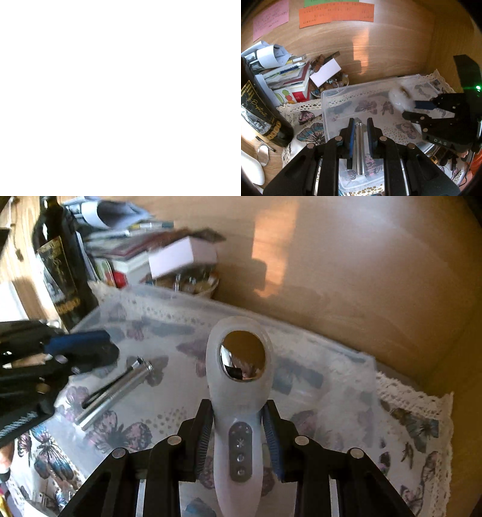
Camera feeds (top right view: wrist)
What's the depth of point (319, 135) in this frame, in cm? 16.0 cm, roughly.
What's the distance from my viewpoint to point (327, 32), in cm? Maybe 18.6 cm.
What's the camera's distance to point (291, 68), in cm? About 12.8 cm.
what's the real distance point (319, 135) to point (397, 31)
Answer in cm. Best guess: 36.8 cm.
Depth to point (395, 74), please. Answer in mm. About 361 mm from the camera.
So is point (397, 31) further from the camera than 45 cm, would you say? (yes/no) No
